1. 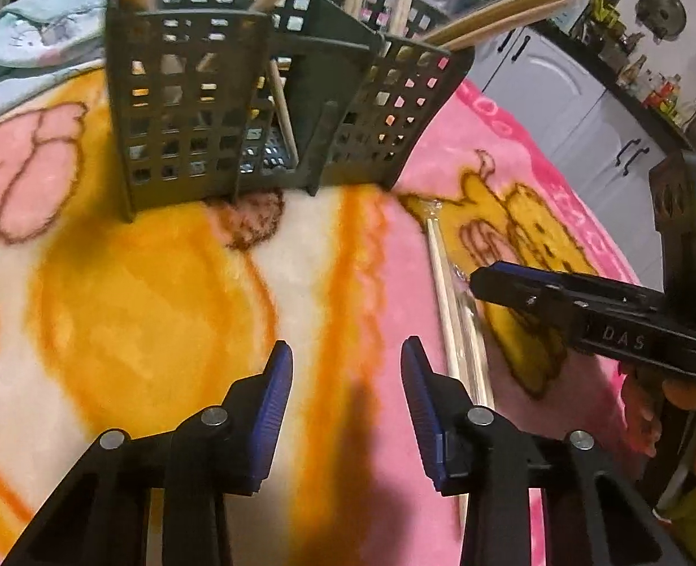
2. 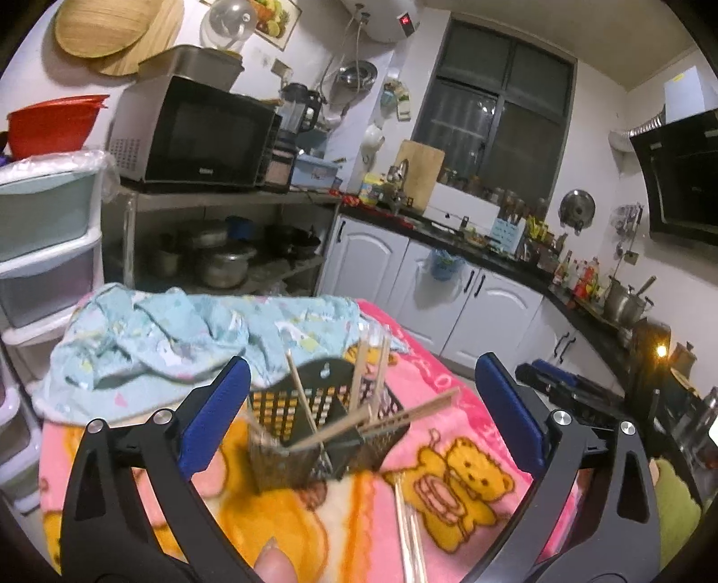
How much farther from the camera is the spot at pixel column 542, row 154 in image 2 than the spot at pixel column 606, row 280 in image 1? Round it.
56 in.
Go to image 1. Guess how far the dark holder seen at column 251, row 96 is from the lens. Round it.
5 in.
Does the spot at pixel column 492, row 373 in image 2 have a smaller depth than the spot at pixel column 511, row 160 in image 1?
Yes.
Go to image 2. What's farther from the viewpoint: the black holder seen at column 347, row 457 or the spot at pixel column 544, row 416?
The black holder seen at column 347, row 457.
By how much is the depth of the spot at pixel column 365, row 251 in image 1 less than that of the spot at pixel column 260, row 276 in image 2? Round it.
36 in.
